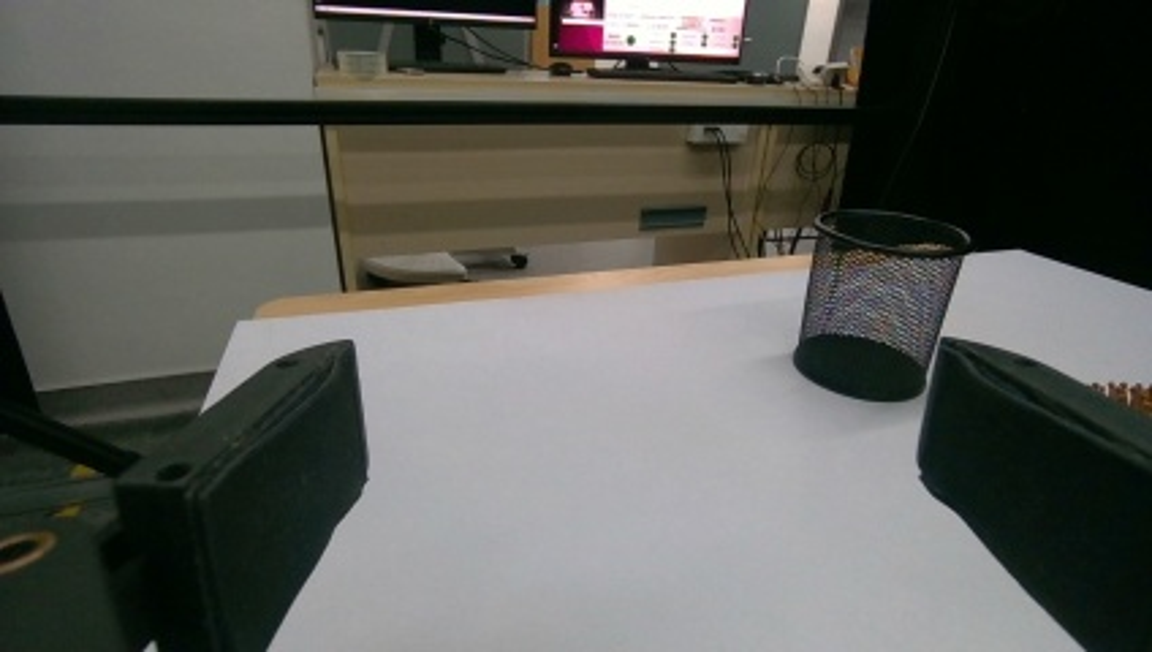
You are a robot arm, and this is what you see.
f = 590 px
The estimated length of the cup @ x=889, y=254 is 12 centimetres.
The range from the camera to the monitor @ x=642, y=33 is 176 centimetres.
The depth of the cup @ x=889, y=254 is 32 centimetres.
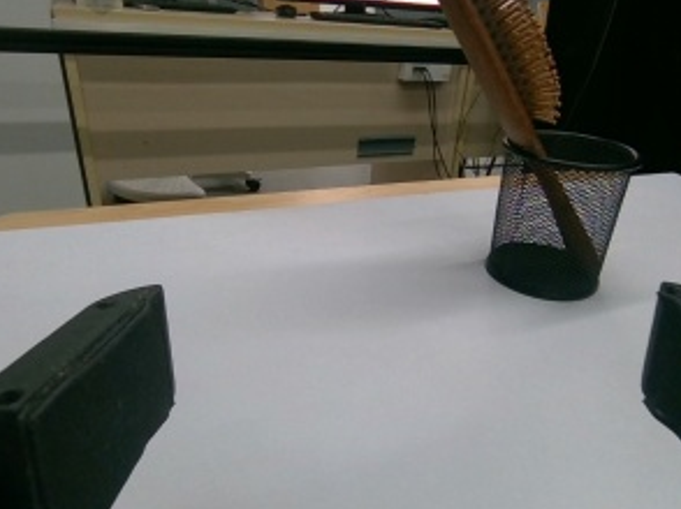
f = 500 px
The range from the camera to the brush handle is 29 centimetres.
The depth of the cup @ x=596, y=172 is 31 centimetres.
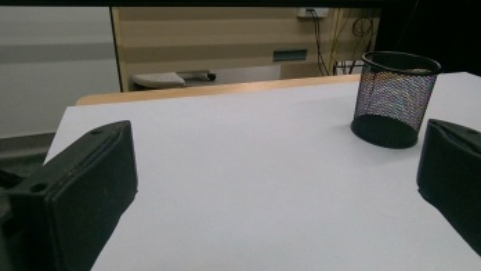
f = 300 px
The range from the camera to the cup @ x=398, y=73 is 32 centimetres.
